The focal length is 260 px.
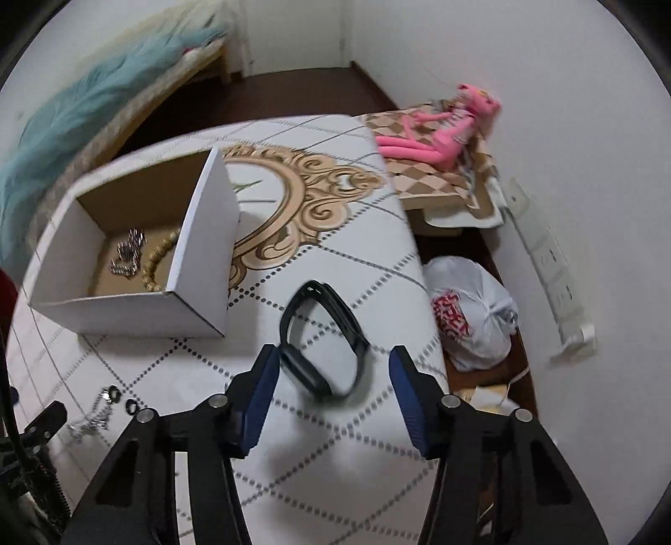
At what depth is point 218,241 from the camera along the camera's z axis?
162 millimetres

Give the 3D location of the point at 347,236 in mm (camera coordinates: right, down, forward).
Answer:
(11, -39, 204)

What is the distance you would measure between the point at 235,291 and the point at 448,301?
430mm

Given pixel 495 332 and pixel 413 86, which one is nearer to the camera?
pixel 495 332

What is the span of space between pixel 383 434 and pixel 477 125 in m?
0.78

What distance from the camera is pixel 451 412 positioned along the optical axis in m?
0.07

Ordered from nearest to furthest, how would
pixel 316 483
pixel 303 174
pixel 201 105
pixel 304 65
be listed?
pixel 316 483 → pixel 303 174 → pixel 201 105 → pixel 304 65

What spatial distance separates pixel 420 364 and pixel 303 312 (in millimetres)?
85

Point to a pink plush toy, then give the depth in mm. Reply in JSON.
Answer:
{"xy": [436, 134], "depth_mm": 491}

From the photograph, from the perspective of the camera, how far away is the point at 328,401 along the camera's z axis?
14.6 cm

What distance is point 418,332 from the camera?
16.7 centimetres

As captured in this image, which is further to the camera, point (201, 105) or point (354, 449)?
point (201, 105)

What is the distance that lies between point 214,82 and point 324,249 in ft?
8.14

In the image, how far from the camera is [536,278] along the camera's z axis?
466mm

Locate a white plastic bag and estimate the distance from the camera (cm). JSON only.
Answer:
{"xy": [474, 318], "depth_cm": 44.9}

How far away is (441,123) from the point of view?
0.61m

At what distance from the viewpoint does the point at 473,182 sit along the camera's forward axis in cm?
57.1

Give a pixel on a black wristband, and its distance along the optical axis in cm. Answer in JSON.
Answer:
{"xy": [323, 340], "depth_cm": 16.5}

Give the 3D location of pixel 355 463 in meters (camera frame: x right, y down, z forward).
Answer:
(0.012, 0.106, 0.128)

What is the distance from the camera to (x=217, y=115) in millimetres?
1208
